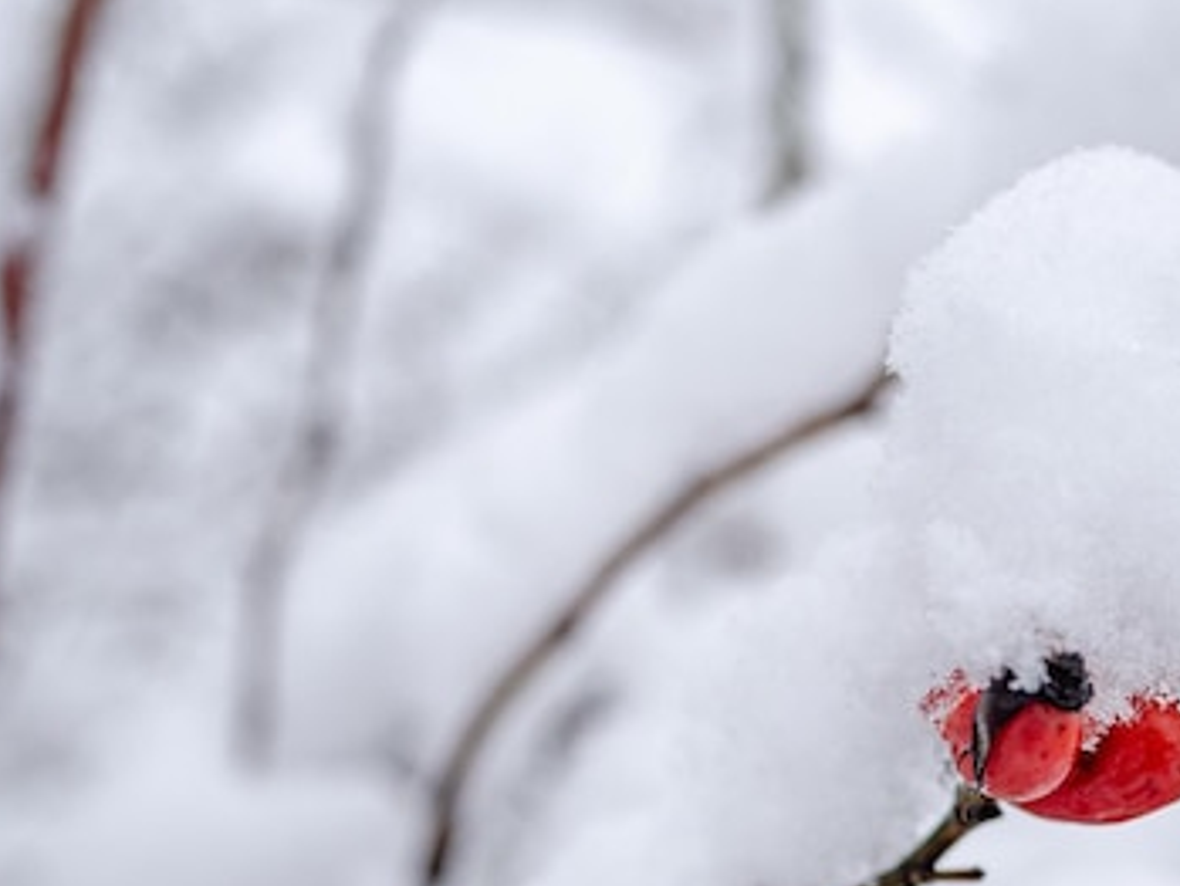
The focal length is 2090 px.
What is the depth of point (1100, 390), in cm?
13.7
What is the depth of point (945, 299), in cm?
13.9
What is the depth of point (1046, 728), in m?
0.129
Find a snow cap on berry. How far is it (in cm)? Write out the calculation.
Pixel: (1097, 434)
Edges: (1090, 150), (1103, 711)
Size in the image = √((1103 - 1090)² + (711 - 150)²) = 561 px
Real size ≈ 3.7 cm
Distance from the camera = focal length × real size / size in the image = 2090 × 3.7 / 561 = 13.8 cm
